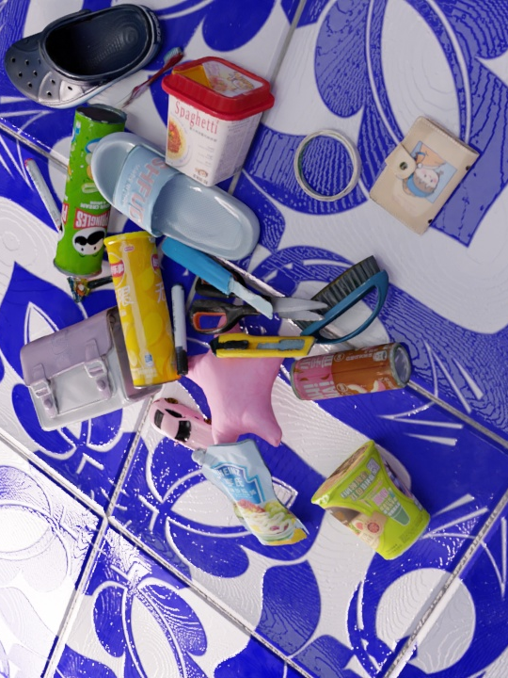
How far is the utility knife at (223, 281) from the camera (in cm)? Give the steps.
Opposite edges: (162, 240), (273, 312)
True size across the line of sight ≈ 17.4 cm
Size in the image = √((273 - 162)² + (312 - 240)²) = 132 px
Focal length ≈ 860 px
Distance from the camera = focal length × true size / size in the image = 860 × 17.4 / 132 = 113.4 cm
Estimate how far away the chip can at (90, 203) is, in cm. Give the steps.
Opposite edges: (102, 104), (77, 277)
True size across the line of sight ≈ 24.3 cm
Size in the image = √((102 - 77)² + (277 - 104)²) = 175 px
Distance from the camera = focal length × true size / size in the image = 860 × 24.3 / 175 = 119.4 cm
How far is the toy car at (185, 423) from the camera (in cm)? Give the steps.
Opposite edges: (151, 406), (213, 440)
True size across the line of sight ≈ 10.4 cm
Size in the image = √((213 - 151)² + (440 - 406)²) = 71 px
Distance from the camera = focal length × true size / size in the image = 860 × 10.4 / 71 = 126.0 cm
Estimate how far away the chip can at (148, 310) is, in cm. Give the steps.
Opposite edges: (128, 232), (159, 384)
True size across the line of sight ≈ 21.7 cm
Size in the image = √((159 - 128)² + (384 - 232)²) = 155 px
Distance from the camera = focal length × true size / size in the image = 860 × 21.7 / 155 = 120.4 cm
